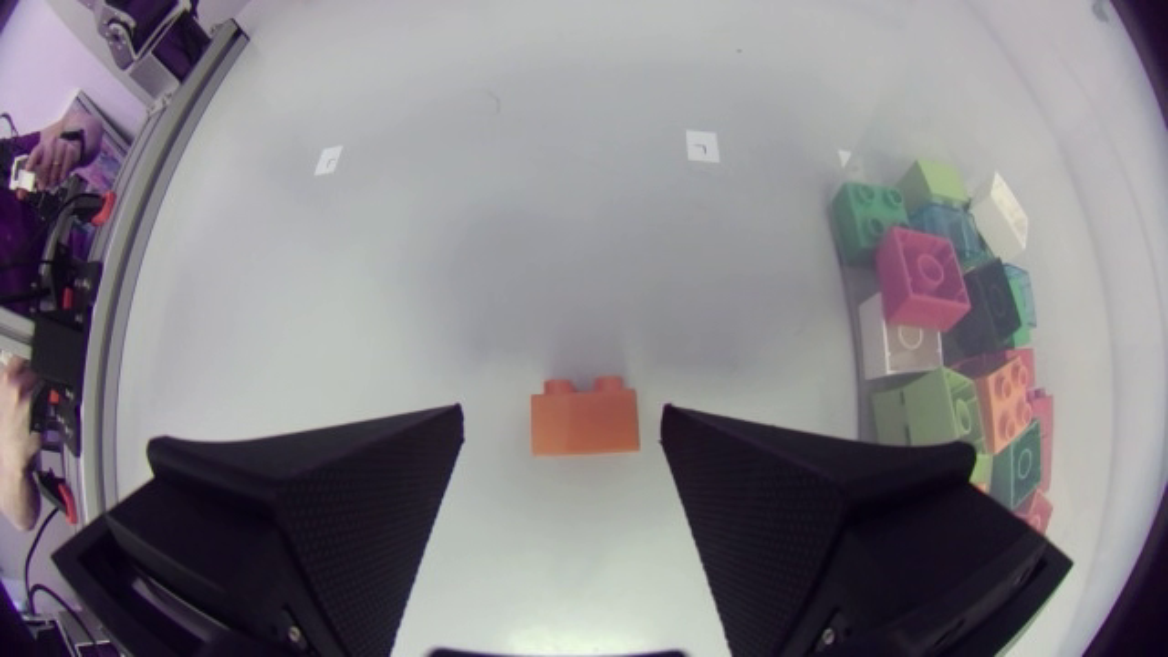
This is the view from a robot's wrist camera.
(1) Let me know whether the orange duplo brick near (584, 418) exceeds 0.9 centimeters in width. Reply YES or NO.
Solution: YES
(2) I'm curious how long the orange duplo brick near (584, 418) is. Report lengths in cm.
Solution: 3.0 centimeters
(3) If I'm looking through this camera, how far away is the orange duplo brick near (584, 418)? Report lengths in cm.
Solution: 11.8 centimeters
